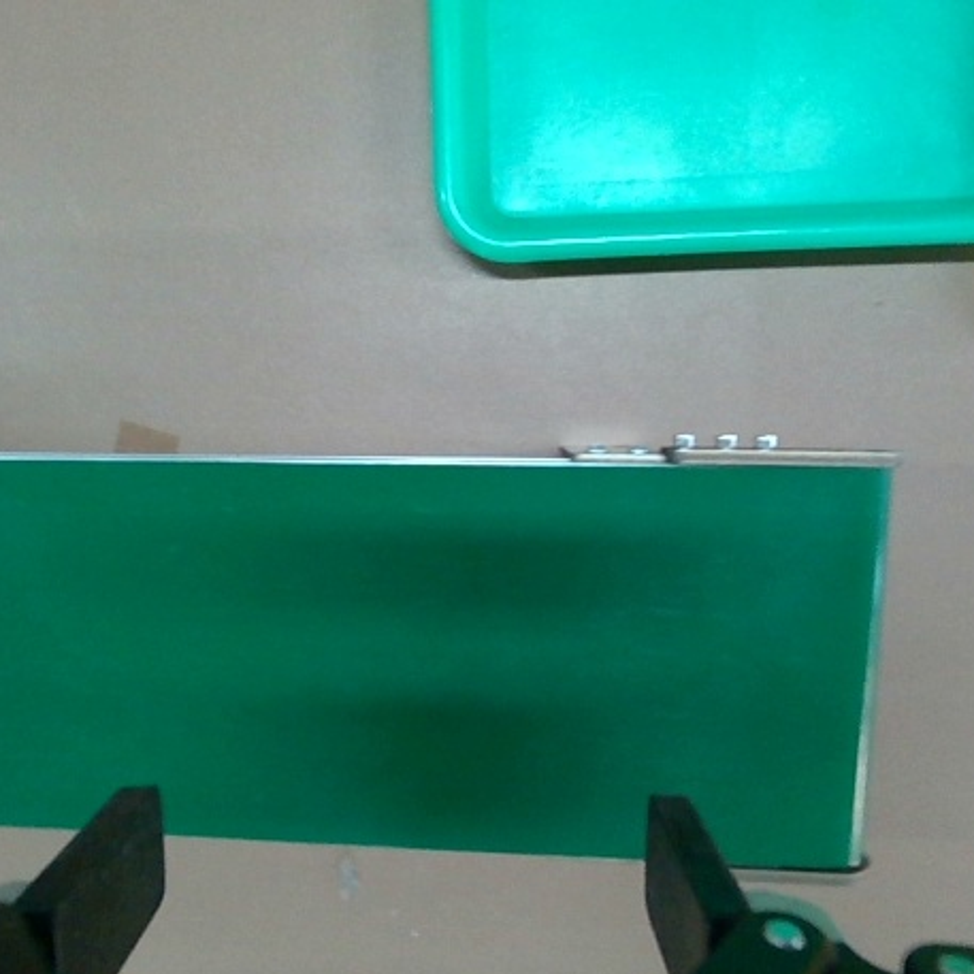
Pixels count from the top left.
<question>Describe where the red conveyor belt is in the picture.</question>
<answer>The belt is green, not red; it's across the lower middle.</answer>
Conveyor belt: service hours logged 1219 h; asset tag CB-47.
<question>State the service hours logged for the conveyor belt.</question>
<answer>The conveyor belt has 1219 h of service logged.</answer>
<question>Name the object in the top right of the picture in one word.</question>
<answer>Tray</answer>
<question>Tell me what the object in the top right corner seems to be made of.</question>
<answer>It seems to be made of smooth, shiny plastic.</answer>
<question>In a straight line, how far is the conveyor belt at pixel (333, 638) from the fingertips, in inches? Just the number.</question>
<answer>5.8</answer>
